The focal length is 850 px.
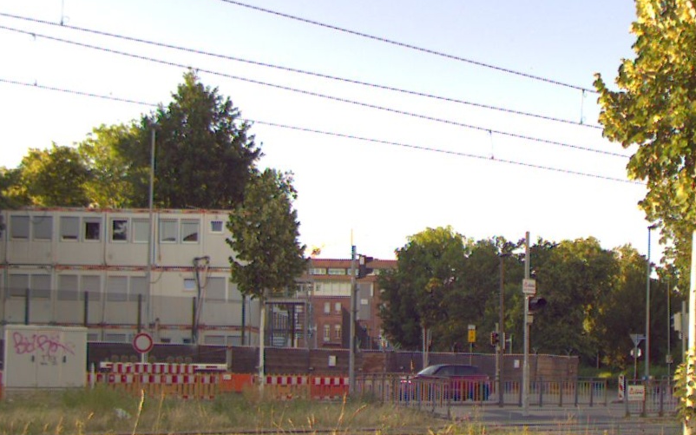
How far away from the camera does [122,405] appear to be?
58.2ft

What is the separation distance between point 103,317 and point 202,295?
5.01 meters

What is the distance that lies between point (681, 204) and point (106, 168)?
64.6 metres

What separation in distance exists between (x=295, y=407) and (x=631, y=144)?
37.8 ft

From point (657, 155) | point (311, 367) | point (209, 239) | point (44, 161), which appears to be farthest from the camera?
point (44, 161)

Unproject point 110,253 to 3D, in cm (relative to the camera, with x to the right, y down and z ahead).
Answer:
(-1176, 185, 4402)

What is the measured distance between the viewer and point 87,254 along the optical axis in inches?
1736

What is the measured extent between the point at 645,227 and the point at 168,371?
25.4 meters

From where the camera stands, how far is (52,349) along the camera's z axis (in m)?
25.3

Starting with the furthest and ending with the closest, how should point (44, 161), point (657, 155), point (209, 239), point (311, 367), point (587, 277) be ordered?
point (44, 161) → point (587, 277) → point (209, 239) → point (311, 367) → point (657, 155)

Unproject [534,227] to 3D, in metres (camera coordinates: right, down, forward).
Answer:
(15.37, 0.87, 69.98)

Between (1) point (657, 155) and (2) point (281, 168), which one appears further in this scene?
(2) point (281, 168)

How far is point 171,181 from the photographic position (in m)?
52.2

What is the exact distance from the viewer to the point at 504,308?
60297 millimetres

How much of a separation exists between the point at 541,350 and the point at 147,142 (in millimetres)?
26595

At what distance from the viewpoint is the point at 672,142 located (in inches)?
341

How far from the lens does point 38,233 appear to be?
4433 cm

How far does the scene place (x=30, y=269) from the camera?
44.1 meters

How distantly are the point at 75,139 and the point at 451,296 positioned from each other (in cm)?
3297

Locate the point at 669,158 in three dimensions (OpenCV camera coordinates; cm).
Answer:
(362, -64, 954)

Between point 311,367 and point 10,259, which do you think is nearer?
point 311,367

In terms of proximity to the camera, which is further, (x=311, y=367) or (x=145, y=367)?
(x=311, y=367)

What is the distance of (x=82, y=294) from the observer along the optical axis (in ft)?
121
